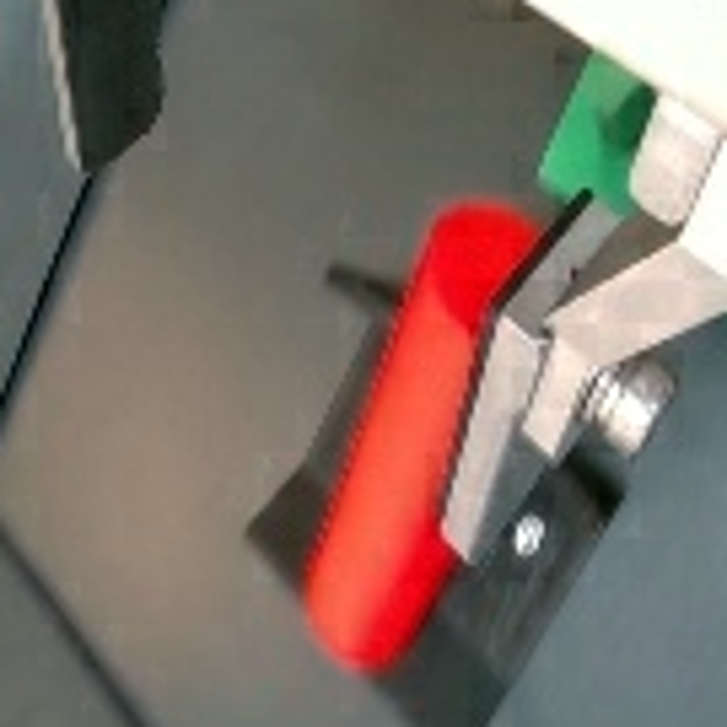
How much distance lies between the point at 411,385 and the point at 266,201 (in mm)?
175

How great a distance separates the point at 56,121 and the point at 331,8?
0.493 feet

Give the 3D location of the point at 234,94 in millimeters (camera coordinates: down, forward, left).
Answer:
(-101, 422, 65)

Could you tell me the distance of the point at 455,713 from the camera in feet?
1.16

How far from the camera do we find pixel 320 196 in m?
0.41

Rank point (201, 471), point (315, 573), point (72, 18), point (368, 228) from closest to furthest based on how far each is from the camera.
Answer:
1. point (72, 18)
2. point (315, 573)
3. point (368, 228)
4. point (201, 471)

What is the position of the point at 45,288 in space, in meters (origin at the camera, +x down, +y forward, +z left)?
(-0.033, 0.465, 0.182)

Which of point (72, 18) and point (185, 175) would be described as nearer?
point (72, 18)

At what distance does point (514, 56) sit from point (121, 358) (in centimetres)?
22.6

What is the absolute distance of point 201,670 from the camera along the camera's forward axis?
0.43 meters

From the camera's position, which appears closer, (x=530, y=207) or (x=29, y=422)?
(x=530, y=207)

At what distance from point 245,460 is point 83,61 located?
0.28 meters

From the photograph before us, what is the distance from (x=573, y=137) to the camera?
1.043 ft

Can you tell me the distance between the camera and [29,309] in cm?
45.7

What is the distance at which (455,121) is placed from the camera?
38.4 centimetres

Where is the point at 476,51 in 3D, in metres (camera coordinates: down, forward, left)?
(-0.100, 0.382, -0.047)

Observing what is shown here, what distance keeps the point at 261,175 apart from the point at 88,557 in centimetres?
18.6

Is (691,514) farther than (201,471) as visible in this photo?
No

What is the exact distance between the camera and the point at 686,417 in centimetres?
35.0

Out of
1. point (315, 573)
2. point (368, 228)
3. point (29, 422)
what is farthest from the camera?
point (29, 422)

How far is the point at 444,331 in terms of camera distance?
249 millimetres

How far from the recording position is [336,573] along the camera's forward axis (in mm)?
329
